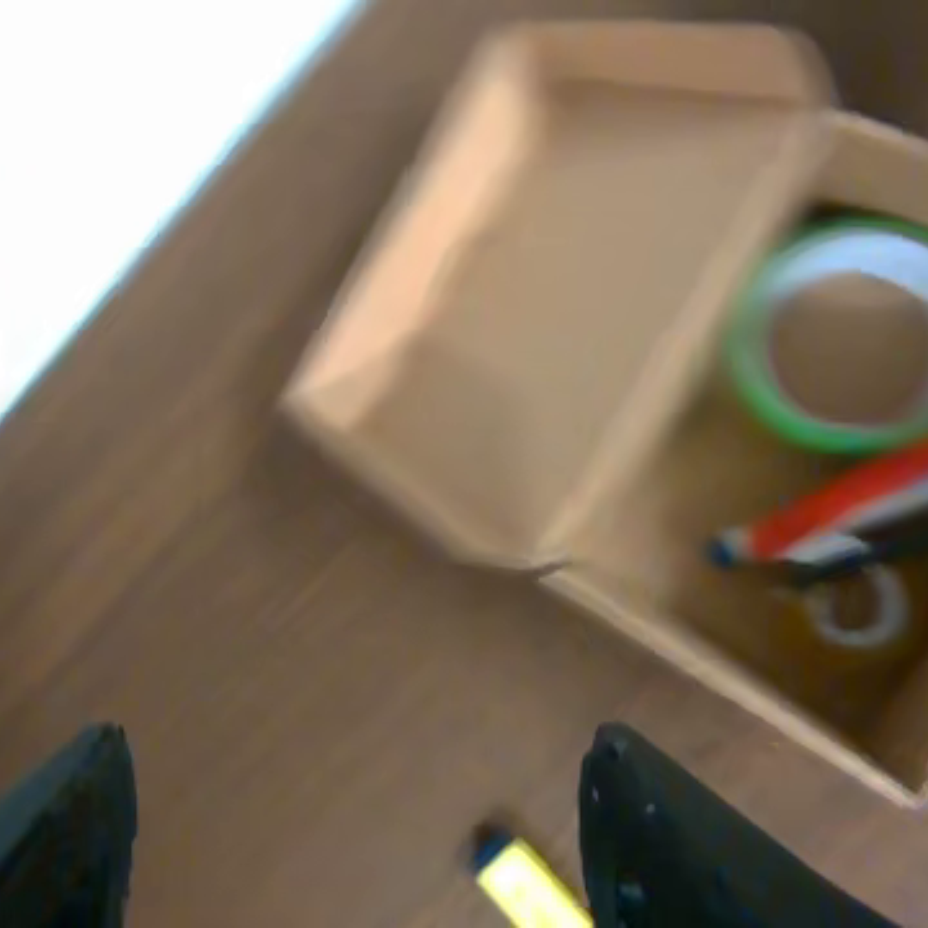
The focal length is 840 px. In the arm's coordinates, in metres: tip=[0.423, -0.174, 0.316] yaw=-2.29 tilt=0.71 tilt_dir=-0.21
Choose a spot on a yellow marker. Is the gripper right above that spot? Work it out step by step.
Yellow marker: at (532, 885)
Going straight down, the gripper lands at: (630, 635)
Error right in the picture ≈ -0.047 m
Error up in the picture ≈ -0.114 m
Picture right, in the arm's axes = (cos(yaw), sin(yaw)) = (cos(-2.29), sin(-2.29)) = (-0.659, -0.752)
Picture up, in the arm's axes = (-sin(yaw), cos(yaw)) = (0.752, -0.659)
Move = error right × picture right + error up × picture up = -0.047 × (-0.659, -0.752) + (-0.114) × (0.752, -0.659) = (-0.055, 0.110) m
New position = tip + move = (0.423, -0.174) + (-0.055, 0.110) = (0.368, -0.064) m
Length of the move = √((-0.055)² + 0.110²) = 0.123 m
Lined up (within 0.02 m)? 0.123 ≥ 0.02, so no
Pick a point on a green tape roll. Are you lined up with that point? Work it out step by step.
Green tape roll: at (864, 331)
Going straight down, the gripper lands at: (630, 635)
Error right in the picture ≈ 0.104 m
Error up in the picture ≈ 0.135 m
Picture right, in the arm's axes = (cos(yaw), sin(yaw)) = (cos(-2.29), sin(-2.29)) = (-0.659, -0.752)
Picture up, in the arm's axes = (-sin(yaw), cos(yaw)) = (0.752, -0.659)
Move = error right × picture right + error up × picture up = 0.104 × (-0.659, -0.752) + 0.135 × (0.752, -0.659) = (0.033, -0.167) m
New position = tip + move = (0.423, -0.174) + (0.033, -0.167) = (0.456, -0.341) m
Length of the move = √(0.033² + (-0.167)²) = 0.170 m
Lined up (within 0.02 m)? 0.170 ≥ 0.02, so no
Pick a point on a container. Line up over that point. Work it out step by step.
Container: at (576, 284)
Going straight down, the gripper lands at: (630, 635)
Error right in the picture ≈ -0.009 m
Error up in the picture ≈ 0.144 m
Picture right, in the arm's axes = (cos(yaw), sin(yaw)) = (cos(-2.29), sin(-2.29)) = (-0.659, -0.752)
Picture up, in the arm's axes = (-sin(yaw), cos(yaw)) = (0.752, -0.659)
Move = error right × picture right + error up × picture up = -0.009 × (-0.659, -0.752) + 0.144 × (0.752, -0.659) = (0.114, -0.088) m
New position = tip + move = (0.423, -0.174) + (0.114, -0.088) = (0.537, -0.262) m
Length of the move = √(0.114² + (-0.088)²) = 0.144 m
Lined up before moving (within 0.02 m)? 0.144 ≥ 0.02, so no
